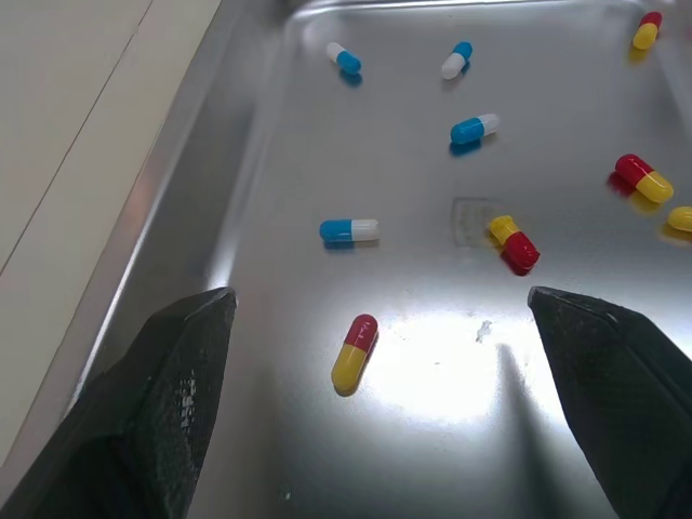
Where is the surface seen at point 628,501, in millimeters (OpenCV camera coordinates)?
(45, 38, 67)

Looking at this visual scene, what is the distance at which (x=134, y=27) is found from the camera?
25.5cm

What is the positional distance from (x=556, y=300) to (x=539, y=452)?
0.136 ft

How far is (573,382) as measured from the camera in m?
0.084

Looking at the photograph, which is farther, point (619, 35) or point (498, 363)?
point (619, 35)

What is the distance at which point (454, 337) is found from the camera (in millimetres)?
123

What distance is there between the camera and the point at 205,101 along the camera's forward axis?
154mm

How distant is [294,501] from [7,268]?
148mm

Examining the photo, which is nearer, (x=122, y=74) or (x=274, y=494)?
(x=274, y=494)

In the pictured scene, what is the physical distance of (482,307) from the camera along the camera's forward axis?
127 mm

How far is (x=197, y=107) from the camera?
15.1cm

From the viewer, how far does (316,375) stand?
0.123 m

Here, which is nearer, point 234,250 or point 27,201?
point 234,250

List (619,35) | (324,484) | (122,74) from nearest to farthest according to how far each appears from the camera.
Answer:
(324,484) → (619,35) → (122,74)

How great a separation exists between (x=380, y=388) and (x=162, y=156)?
10.2cm

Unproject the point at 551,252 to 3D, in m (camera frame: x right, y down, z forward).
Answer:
(0.065, -0.003, 0.134)

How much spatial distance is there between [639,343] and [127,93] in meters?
0.243

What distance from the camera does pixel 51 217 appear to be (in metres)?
0.179

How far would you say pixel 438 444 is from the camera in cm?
10.8

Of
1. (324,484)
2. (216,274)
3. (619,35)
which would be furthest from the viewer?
(619,35)

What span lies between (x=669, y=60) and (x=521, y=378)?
0.146 m

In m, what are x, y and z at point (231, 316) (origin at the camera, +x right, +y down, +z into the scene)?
(-0.027, 0.013, 0.099)
